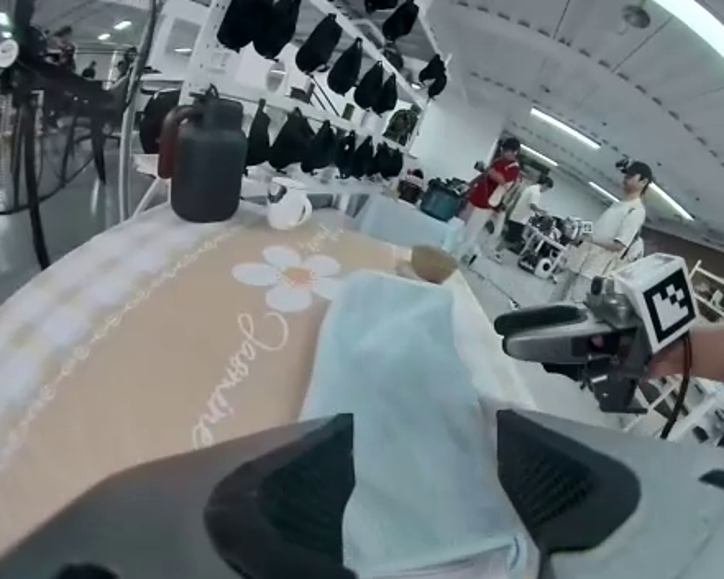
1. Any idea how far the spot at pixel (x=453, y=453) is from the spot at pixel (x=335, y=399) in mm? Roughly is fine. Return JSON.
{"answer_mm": 126}
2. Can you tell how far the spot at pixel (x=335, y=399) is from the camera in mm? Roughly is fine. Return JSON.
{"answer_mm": 226}
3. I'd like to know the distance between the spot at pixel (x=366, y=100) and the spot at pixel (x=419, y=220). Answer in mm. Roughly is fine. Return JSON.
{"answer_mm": 821}
